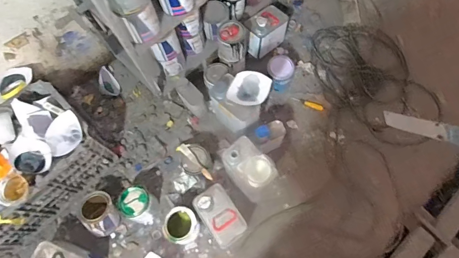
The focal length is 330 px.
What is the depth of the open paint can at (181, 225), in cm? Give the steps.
Endpoints: (181, 206), (181, 245)
Actual size: about 13.2 cm
Size in the image = 245 - 206 = 39 px
Distance from the camera = focal length * actual size / size in the image = 330 * 13.2 / 39 = 111.7 cm
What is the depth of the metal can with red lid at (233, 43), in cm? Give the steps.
Endpoints: (232, 20), (231, 65)
Actual size: about 17.2 cm
Size in the image = sqrt((232 - 231)^2 + (65 - 20)^2) = 45 px
Distance from the camera = focal length * actual size / size in the image = 330 * 17.2 / 45 = 126.1 cm
